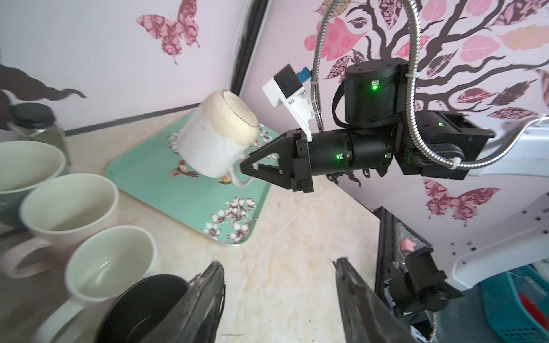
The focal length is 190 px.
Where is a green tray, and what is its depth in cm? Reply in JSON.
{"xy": [216, 207], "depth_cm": 41.6}
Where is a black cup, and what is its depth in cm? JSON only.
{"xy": [149, 299], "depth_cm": 23.7}
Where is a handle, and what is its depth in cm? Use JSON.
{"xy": [56, 322], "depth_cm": 18.4}
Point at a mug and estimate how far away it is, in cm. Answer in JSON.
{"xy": [69, 209], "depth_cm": 26.0}
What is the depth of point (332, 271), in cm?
44.0
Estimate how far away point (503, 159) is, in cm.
21.4
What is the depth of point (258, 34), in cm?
70.2
